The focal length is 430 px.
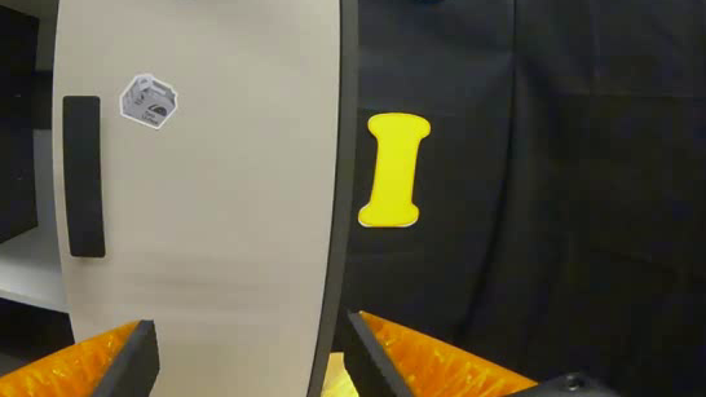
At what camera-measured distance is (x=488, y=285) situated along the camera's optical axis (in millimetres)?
1245

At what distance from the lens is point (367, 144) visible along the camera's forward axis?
105.6cm

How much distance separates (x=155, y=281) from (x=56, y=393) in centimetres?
30.1

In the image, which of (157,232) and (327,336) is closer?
(157,232)

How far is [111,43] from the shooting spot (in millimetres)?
292

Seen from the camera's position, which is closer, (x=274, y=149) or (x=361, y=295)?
(x=274, y=149)

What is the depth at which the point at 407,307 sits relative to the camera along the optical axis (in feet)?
4.037

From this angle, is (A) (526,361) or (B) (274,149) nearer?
(B) (274,149)

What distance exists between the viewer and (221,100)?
33.9 cm

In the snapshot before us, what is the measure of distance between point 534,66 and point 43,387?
1238mm

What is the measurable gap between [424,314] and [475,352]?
26.1 centimetres

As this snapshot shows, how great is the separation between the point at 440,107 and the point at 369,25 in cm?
31.2

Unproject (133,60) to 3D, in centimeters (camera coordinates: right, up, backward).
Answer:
(-18.7, 13.5, -30.3)

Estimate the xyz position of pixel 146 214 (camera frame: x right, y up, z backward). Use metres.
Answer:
(-0.184, -0.020, -0.342)

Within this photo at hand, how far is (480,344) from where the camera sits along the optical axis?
125.9 centimetres

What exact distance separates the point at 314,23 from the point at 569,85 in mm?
872

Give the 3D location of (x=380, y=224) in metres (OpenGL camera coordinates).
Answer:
(0.077, -0.080, -1.122)

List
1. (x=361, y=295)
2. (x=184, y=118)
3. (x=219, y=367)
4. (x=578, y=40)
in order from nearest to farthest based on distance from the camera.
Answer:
(x=184, y=118), (x=219, y=367), (x=578, y=40), (x=361, y=295)

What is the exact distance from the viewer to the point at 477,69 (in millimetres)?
1092

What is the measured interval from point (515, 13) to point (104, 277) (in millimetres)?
1275

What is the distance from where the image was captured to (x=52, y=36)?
53.3 cm

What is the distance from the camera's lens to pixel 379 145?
1.066 m

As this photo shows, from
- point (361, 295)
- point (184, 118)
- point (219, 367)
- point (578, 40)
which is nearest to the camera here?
point (184, 118)
